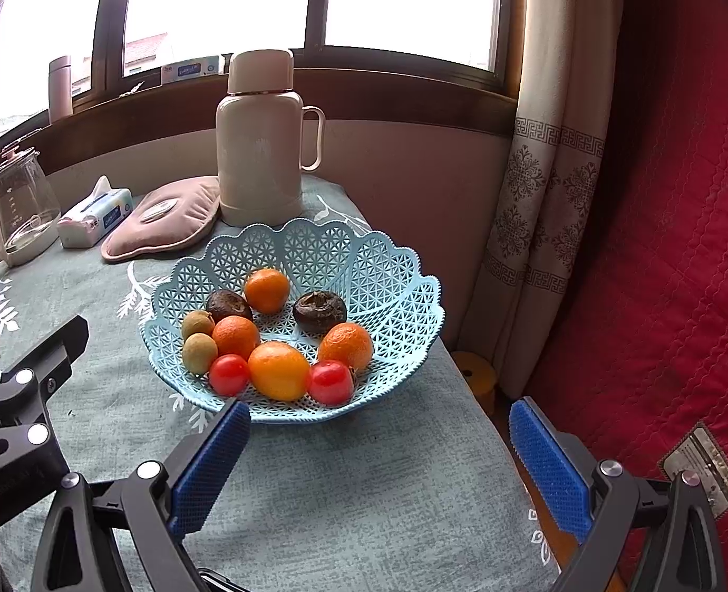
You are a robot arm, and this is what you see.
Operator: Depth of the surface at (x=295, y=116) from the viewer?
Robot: 368 mm
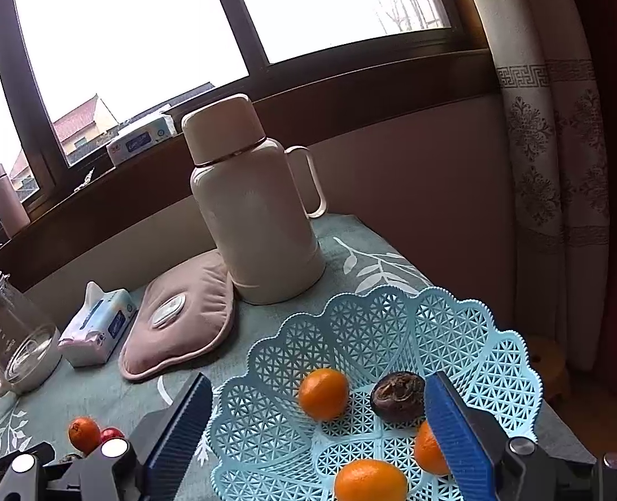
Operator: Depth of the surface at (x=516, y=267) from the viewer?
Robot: 885 mm
